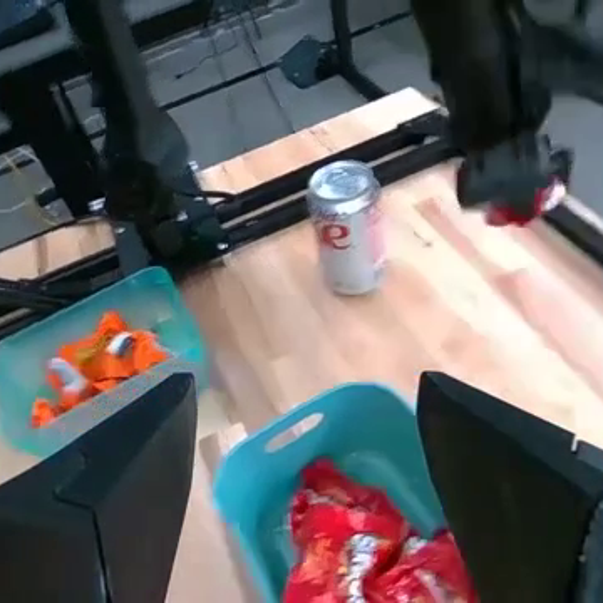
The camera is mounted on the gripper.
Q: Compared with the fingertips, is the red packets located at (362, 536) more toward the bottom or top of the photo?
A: bottom
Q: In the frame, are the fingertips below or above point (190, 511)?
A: above
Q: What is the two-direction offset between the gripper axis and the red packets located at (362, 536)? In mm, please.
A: right: 52mm, down: 206mm
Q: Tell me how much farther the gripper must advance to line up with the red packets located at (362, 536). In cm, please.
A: 17.5cm
